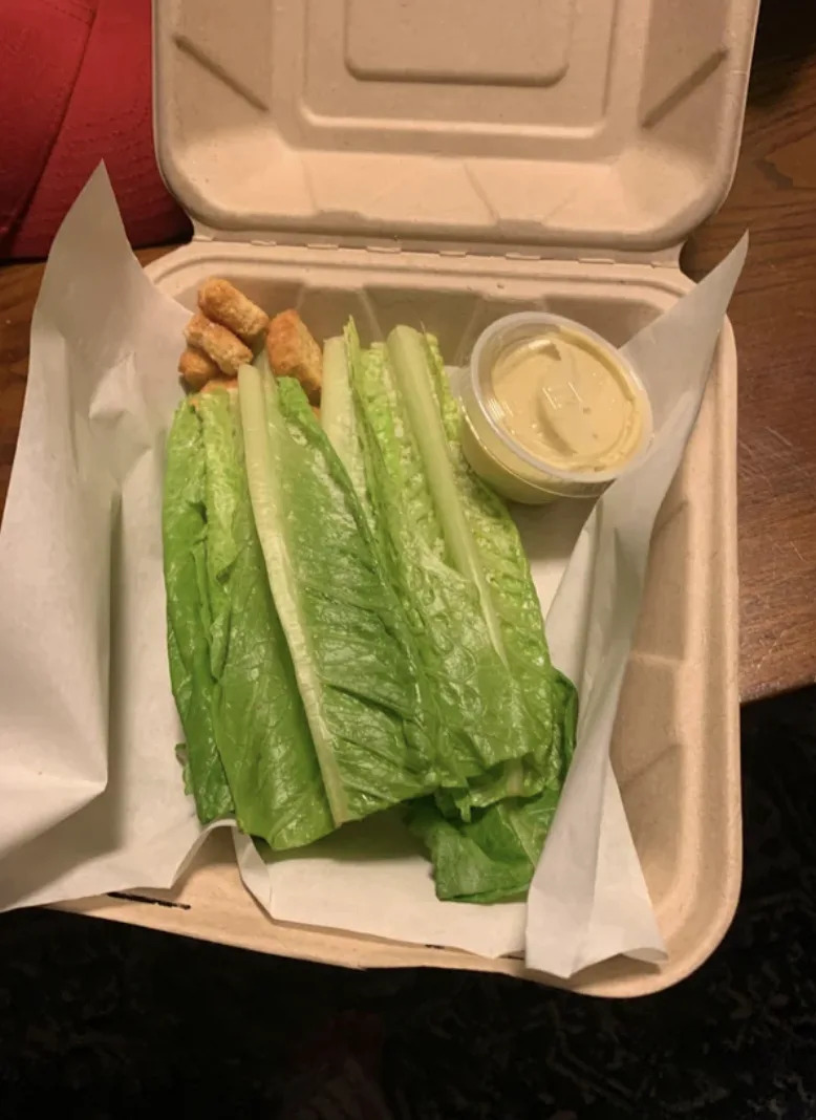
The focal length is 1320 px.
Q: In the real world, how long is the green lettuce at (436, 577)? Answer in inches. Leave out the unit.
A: 6.3
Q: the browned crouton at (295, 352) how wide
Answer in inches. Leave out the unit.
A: 0.7
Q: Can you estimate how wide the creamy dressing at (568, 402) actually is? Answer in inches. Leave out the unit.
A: 2.4
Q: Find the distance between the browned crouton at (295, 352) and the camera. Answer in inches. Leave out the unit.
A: 18.9
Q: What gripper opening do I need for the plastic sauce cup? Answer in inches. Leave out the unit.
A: 2.8
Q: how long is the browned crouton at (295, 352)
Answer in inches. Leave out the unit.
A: 1.4
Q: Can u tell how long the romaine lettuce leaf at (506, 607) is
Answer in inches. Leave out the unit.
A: 6.4
